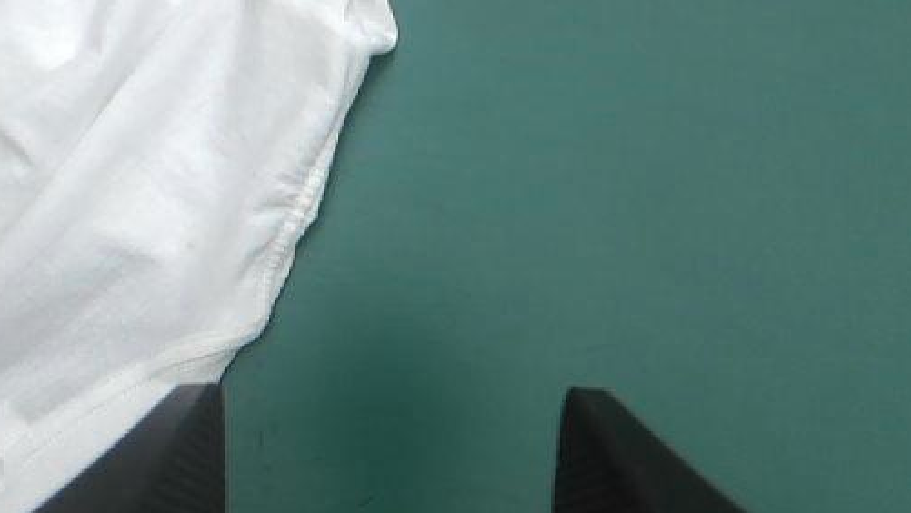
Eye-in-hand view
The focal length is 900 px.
Camera view: the cloth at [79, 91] left or right of the gripper? Use a full sentence. -> Compared with the jaws, the cloth is off to the left.
Give the along-axis distance from the fingertip plane to the cloth. Measure in mm. Use a full sentence. -> The forward offset of the cloth from the gripper's fingertips along the tool axis is 236 millimetres.
